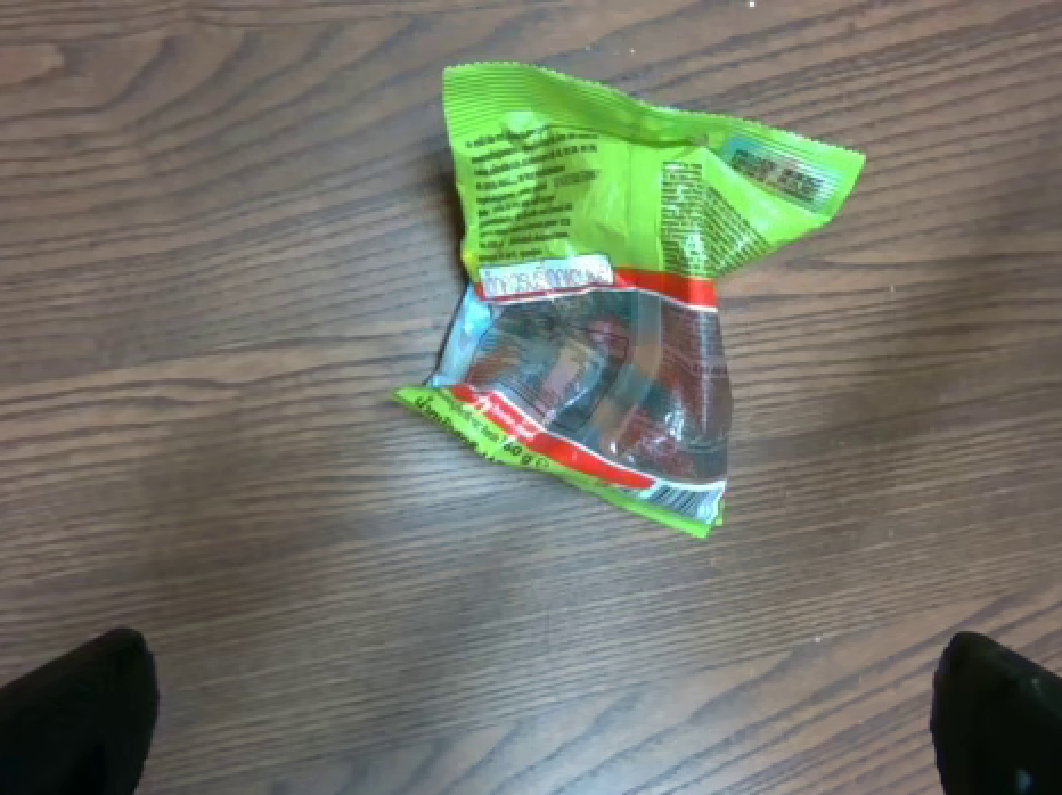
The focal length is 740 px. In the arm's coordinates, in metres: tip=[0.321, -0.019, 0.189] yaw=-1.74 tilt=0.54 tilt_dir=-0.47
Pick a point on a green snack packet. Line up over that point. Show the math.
Green snack packet: pixel (630, 194)
Where the gripper would land: (442, 524)
Gap right in the picture ≈ 0.056 m
Gap up in the picture ≈ 0.115 m
Picture right, in the arm's axes = (cos(yaw), sin(yaw)) = (cos(-1.74), sin(-1.74)) = (-0.168, -0.986)
Picture up, in the arm's axes = (-sin(yaw), cos(yaw)) = (0.986, -0.168)
Move = gap right × picture right + gap up × picture up = 0.056 × (-0.168, -0.986) + 0.115 × (0.986, -0.168) = (0.104, -0.075) m
New position = tip + move = (0.321, -0.019) + (0.104, -0.075) = (0.425, -0.094) m
Length of the move = √(0.104² + (-0.075)²) = 0.128 m
Lined up before the move (within 0.02 m)? 0.128 ≥ 0.02, so no
